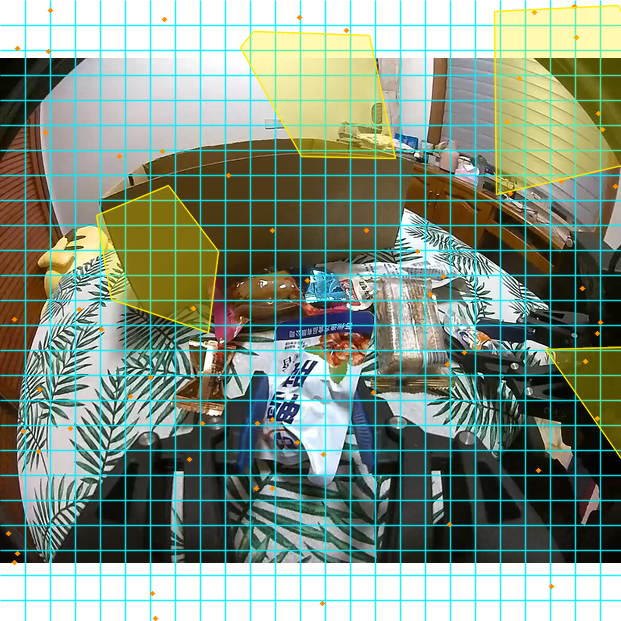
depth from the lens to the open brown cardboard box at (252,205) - 0.170 m
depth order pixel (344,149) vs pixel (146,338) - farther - pixel (344,149)
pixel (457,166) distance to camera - 1.142 m
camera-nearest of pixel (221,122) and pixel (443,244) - pixel (443,244)
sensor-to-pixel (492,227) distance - 0.941 m
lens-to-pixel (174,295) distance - 0.189 m
